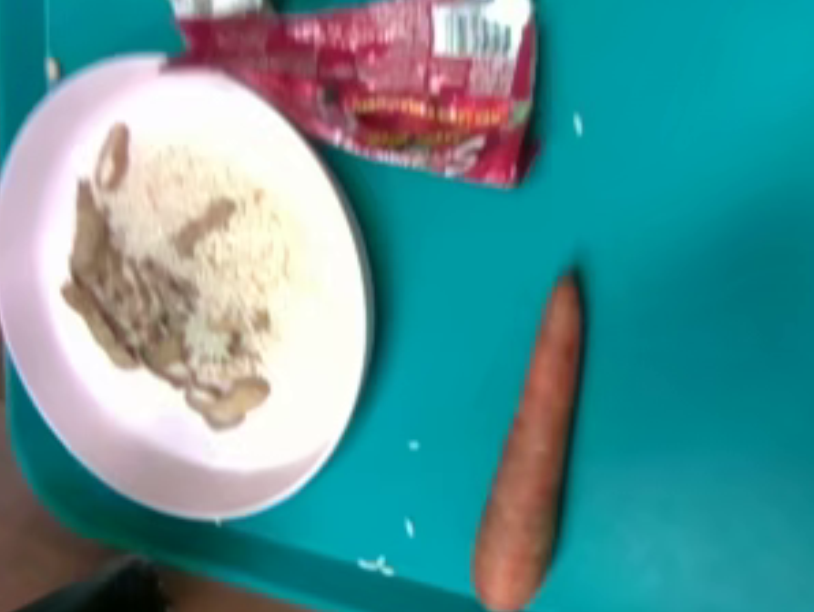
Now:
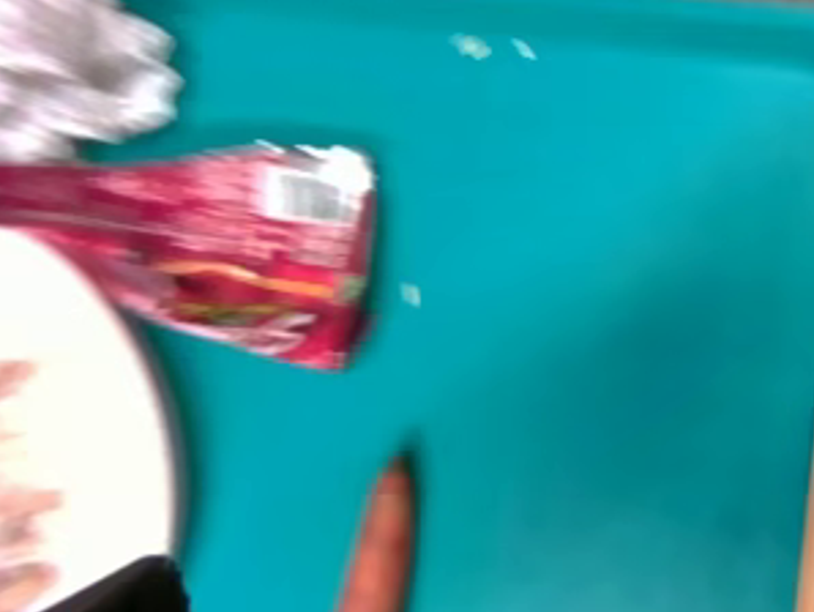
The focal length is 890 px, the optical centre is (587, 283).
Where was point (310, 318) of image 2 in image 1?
[481, 142]
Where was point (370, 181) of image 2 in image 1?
[529, 14]
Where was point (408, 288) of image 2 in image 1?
[572, 117]
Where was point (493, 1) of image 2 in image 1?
out of view
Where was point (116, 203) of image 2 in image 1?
[305, 49]
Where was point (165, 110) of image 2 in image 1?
out of view
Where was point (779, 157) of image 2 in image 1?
out of view
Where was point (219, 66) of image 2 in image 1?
out of view
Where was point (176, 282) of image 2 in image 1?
[359, 119]
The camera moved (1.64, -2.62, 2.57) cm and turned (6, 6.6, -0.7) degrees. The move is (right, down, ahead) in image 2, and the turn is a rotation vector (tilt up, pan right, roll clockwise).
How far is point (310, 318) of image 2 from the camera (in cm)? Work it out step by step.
In image 1: (481, 142)
Lens distortion: small
With the camera's turn undone = (481, 142) rotated by (-6, -6.6, 0.7) degrees = (378, 233)
Disparity in y = 233 - 318 = -85 px
Pixels from centre = 233 - 283 = -50 px
Depth = (focal length × move down - pixels from centre × move ahead) / disparity = (890 × (-2.62) - (-50) × 2.57) / (-85) = (-2331.8 - (-128.5)) / (-85) = -2203.3 / (-85) = 25.9 cm
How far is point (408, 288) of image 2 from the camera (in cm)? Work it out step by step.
In image 1: (572, 117)
Lens distortion: small
With the camera's turn undone = (572, 117) rotated by (-6, -6.6, 0.7) degrees = (471, 210)
Disparity in y = 210 - 288 = -78 px
Pixels from centre = 210 - 283 = -73 px
Depth = (focal length × move down - pixels from centre × move ahead) / disparity = (890 × (-2.62) - (-73) × 2.57) / (-78) = (-2331.8 - (-187.61)) / (-78) = -2144.19 / (-78) = 27.5 cm
